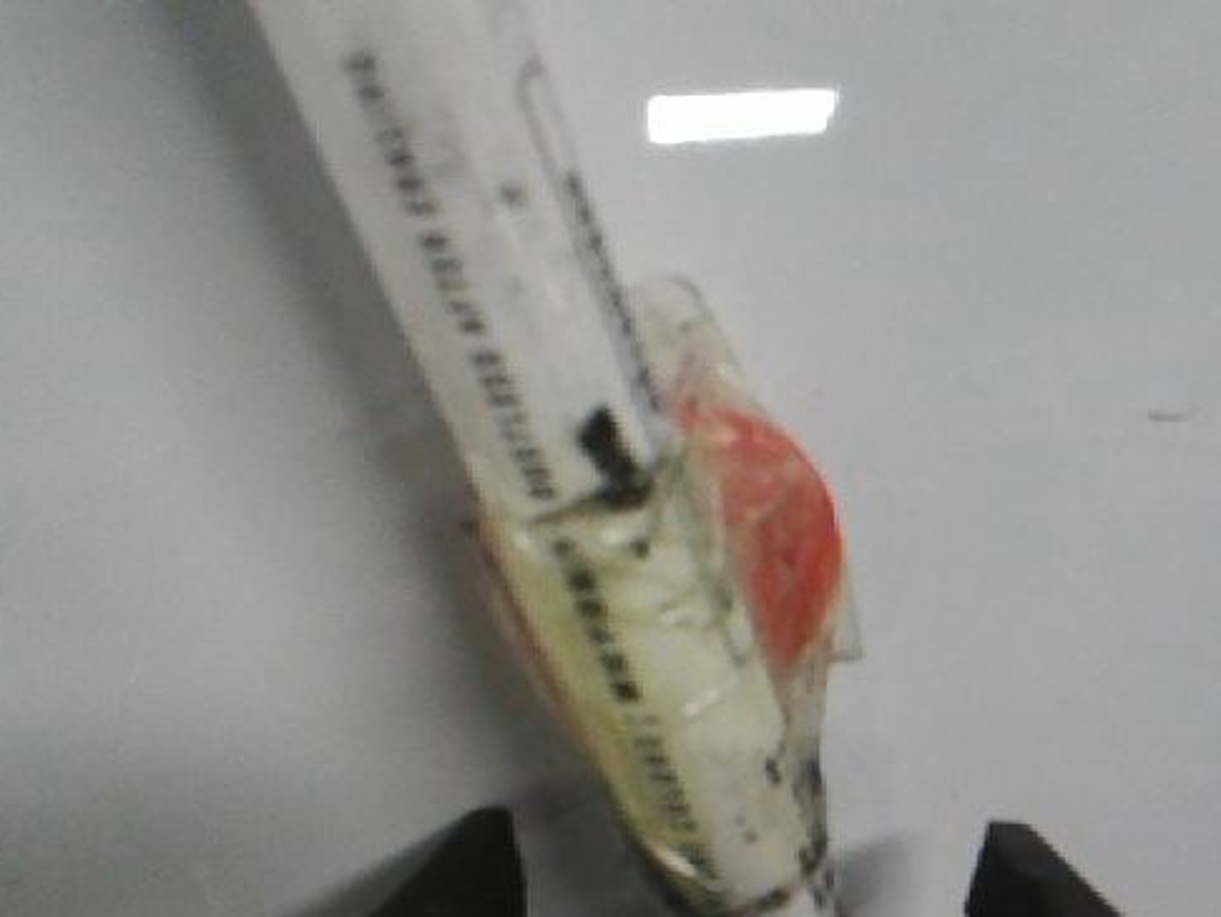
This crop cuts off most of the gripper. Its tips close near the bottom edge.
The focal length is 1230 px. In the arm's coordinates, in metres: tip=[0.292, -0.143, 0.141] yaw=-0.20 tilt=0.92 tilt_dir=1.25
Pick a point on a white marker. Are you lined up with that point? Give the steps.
White marker: pixel (674, 704)
Where the gripper would land if lowered vertically: (743, 904)
Gap right in the picture ≈ -0.012 m
Gap up in the picture ≈ 0.006 m
Picture right, in the arm's axes = (cos(yaw), sin(yaw)) = (cos(-0.20), sin(-0.20)) = (0.980, -0.199)
Picture up, in the arm's axes = (-sin(yaw), cos(yaw)) = (0.199, 0.980)
Move = gap right × picture right + gap up × picture up = -0.012 × (0.980, -0.199) + 0.006 × (0.199, 0.980) = (-0.011, 0.008) m
Target = tip + move = (0.292, -0.143) + (-0.011, 0.008) = (0.281, -0.135) m
Distance to move = √((-0.011)² + 0.008²) = 0.014 m
Lined up (within 0.02 m)? 0.014 < 0.02, so yes
